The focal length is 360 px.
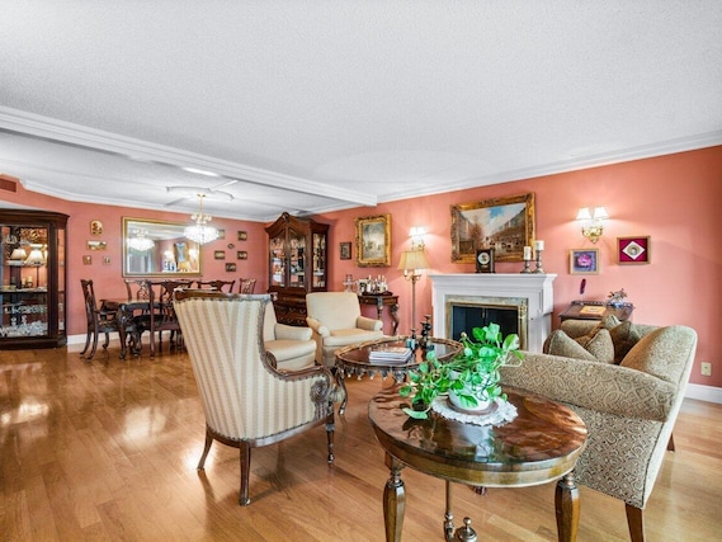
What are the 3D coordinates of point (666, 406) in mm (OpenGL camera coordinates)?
(1137, -504, -1293)

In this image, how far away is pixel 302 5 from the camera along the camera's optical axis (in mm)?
1747

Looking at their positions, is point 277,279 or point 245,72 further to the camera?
point 277,279

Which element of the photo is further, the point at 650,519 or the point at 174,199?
the point at 174,199

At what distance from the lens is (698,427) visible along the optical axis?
8.88 ft

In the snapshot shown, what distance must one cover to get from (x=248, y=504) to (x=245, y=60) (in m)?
2.50

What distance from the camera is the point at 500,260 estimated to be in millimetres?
4622

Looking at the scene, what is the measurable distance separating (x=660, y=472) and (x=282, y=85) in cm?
344

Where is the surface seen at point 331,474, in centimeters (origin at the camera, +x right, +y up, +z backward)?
(-17, -122, -219)

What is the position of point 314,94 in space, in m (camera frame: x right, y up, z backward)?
(-0.33, 1.26, -2.62)

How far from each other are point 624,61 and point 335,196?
3.99 meters

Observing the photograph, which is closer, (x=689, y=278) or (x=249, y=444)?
(x=249, y=444)

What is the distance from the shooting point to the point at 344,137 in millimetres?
3441

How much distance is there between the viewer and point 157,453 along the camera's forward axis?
2486mm

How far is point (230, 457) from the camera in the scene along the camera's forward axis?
2426 mm

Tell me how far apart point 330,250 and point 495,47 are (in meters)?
5.19

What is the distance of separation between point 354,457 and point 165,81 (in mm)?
2795

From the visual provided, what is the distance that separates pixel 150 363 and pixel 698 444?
18.7 ft

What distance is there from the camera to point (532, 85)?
2423mm

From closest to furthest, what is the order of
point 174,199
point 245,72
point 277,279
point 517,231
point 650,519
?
point 650,519 < point 245,72 < point 517,231 < point 174,199 < point 277,279

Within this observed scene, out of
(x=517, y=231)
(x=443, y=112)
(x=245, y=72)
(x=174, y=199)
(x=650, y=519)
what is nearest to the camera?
(x=650, y=519)

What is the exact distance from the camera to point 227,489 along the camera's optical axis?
2064 mm

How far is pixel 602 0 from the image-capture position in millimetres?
1661
